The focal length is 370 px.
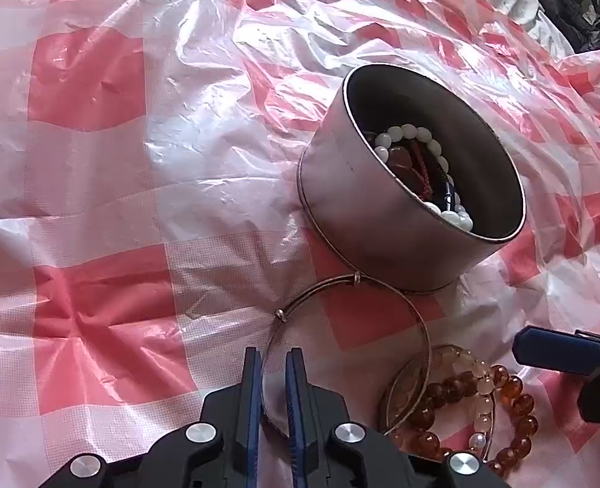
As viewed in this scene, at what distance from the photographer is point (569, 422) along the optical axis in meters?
0.152

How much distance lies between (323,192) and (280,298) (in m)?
0.046

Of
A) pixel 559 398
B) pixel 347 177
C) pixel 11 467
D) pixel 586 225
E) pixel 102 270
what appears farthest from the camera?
pixel 586 225

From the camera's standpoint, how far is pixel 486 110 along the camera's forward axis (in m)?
0.264

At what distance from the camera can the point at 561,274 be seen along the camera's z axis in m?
0.227

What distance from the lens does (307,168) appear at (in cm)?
16.0

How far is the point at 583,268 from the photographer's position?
0.817 feet

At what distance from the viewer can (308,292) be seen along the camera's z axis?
14.0 cm

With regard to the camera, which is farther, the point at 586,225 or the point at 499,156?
the point at 586,225

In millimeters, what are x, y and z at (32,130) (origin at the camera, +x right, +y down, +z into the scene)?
(-96, -44, 107)

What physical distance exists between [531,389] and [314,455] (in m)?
0.152

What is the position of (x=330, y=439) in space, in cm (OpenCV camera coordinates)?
(0.8, 4.4, 7.7)

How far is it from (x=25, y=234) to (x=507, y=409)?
8.69 inches

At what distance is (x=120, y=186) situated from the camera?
0.127 meters

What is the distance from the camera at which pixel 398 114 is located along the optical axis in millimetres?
182

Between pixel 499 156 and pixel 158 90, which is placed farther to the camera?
pixel 499 156

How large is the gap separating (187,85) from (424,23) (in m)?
0.347

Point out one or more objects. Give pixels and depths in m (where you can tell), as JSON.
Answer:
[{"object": "thin silver bangle", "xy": [424, 338]}, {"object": "pink checked plastic sheet", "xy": [88, 144], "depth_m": 0.126}, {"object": "amber bead bracelet", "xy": [511, 411]}, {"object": "round metal tin", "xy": [397, 211], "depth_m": 0.127}]
